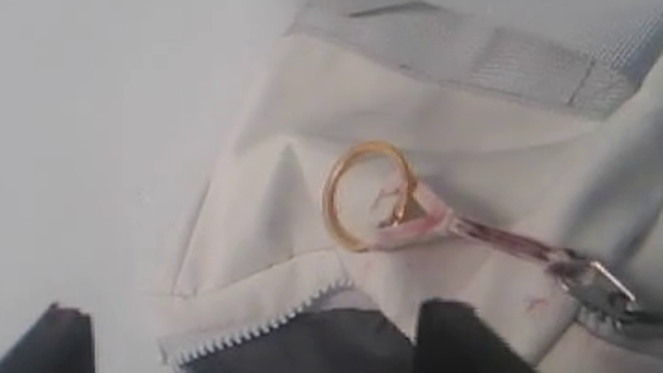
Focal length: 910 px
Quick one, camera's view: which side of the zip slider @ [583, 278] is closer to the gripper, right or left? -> left
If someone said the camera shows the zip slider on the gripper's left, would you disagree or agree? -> disagree
